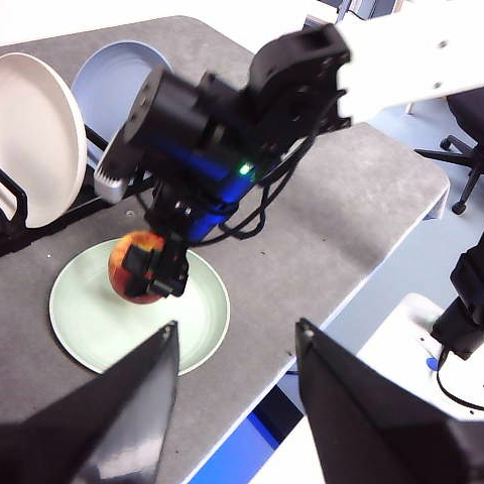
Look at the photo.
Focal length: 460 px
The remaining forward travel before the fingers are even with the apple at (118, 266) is 32.6 cm.
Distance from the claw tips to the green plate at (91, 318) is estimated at 43.1 cm.
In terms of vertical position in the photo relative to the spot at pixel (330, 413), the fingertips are further up.
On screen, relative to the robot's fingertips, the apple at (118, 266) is higher.
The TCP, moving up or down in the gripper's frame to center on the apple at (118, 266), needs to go 11.6 cm down.
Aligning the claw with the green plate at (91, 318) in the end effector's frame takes 16.7 cm left and 19.0 cm down.
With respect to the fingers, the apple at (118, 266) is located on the left.
